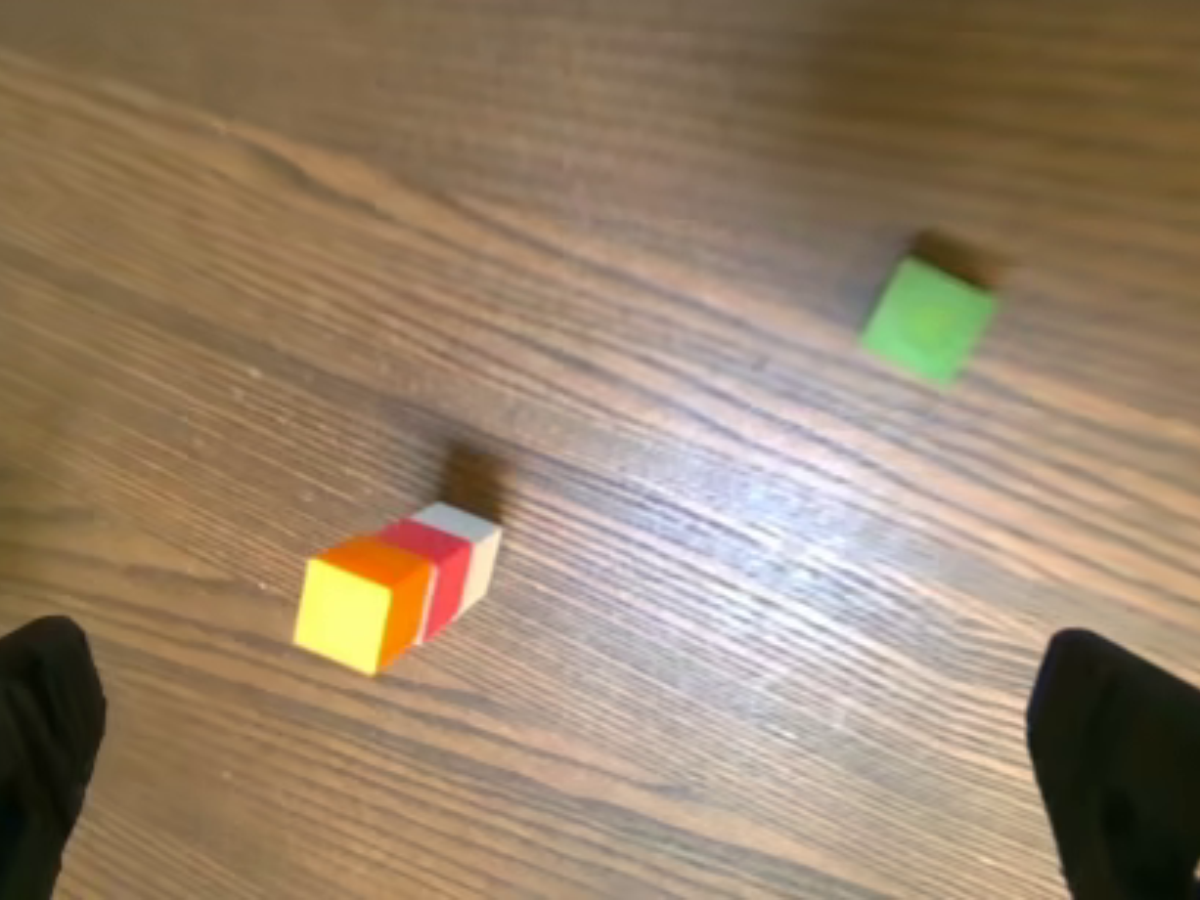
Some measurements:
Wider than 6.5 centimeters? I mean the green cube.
no

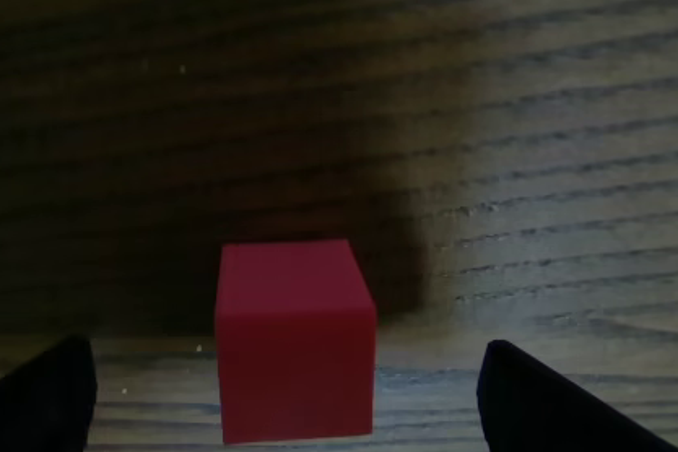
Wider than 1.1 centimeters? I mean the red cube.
yes

